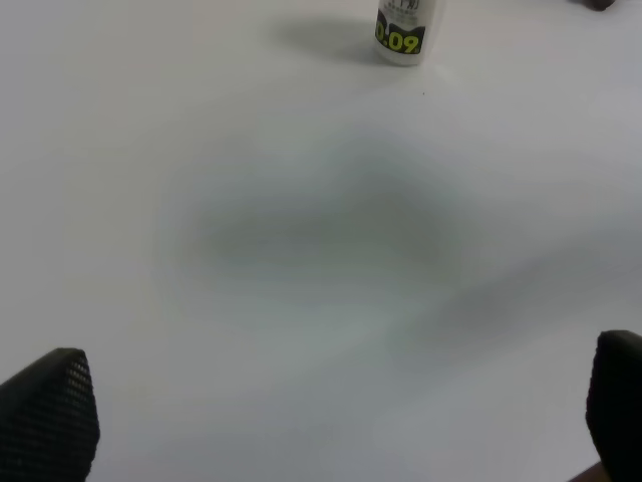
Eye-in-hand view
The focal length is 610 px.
- What lateral offset do the fingertips have to make up to be aligned with the white bottle at pixel (x=406, y=22) (cm)? Format: JSON Positive means left.
- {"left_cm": -7}
- up or down in the picture so the gripper points at the white bottle at pixel (x=406, y=22)
Format: JSON
- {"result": "up"}
- How far does the TCP still need to travel forward to reach the level of the white bottle at pixel (x=406, y=22) (cm)? Format: JSON
- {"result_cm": 43}
